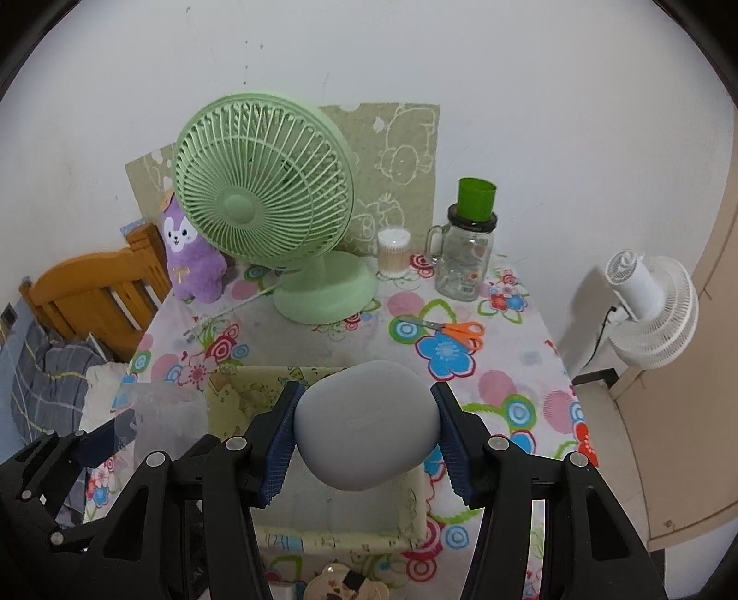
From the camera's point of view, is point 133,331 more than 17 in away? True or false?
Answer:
true
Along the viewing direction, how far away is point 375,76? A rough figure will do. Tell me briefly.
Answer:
Around 12 in.
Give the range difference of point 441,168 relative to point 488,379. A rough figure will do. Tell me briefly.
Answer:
Around 3 in, I think.
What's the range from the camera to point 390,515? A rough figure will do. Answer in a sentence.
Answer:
It's roughly 9 in from the lens.
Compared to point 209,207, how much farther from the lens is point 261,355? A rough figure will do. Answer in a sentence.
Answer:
Depth difference is 5 in.
